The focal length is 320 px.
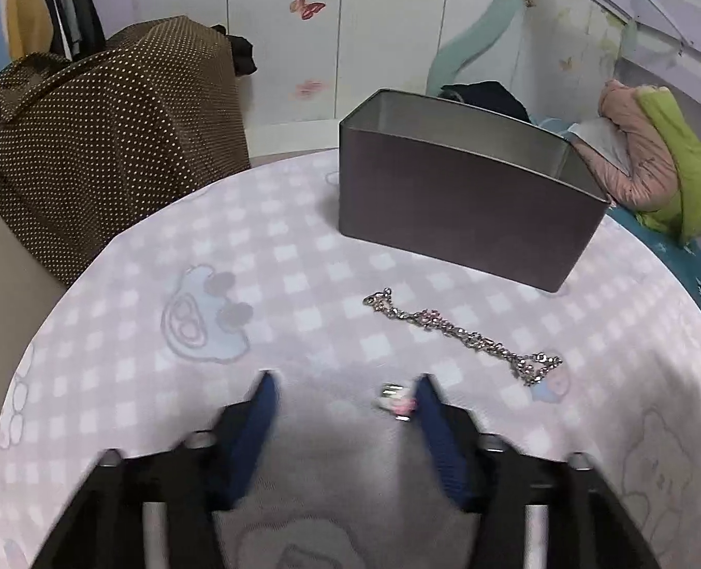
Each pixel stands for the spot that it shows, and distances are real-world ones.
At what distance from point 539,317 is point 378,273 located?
9.3 cm

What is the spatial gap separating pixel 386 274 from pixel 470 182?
0.07 metres

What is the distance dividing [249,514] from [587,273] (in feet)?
0.79

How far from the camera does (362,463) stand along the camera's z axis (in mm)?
104

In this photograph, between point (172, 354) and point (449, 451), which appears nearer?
point (449, 451)

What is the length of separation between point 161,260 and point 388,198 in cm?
13.9

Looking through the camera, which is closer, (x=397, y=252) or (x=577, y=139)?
(x=397, y=252)

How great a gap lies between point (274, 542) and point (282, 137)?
3.757ft

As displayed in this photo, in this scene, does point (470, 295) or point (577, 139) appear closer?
point (470, 295)

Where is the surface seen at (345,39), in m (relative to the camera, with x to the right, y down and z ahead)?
(-0.017, -0.908, 0.917)

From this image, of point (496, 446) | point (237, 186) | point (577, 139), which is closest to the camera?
point (496, 446)

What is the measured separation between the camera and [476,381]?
127mm

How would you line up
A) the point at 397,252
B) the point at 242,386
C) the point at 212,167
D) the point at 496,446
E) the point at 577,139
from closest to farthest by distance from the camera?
the point at 496,446 → the point at 242,386 → the point at 397,252 → the point at 212,167 → the point at 577,139

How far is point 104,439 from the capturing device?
0.10 metres

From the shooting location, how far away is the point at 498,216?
145 mm

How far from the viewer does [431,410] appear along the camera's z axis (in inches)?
3.80

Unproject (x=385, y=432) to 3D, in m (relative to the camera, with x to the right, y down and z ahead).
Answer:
(0.014, 0.057, 0.113)

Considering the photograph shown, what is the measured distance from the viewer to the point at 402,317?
148 millimetres

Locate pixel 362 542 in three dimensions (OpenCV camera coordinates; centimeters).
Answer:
(0.4, 8.9, 8.4)

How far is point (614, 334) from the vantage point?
0.472ft

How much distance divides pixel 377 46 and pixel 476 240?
1188 mm

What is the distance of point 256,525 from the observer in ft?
0.28

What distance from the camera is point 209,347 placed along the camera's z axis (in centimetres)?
13.5
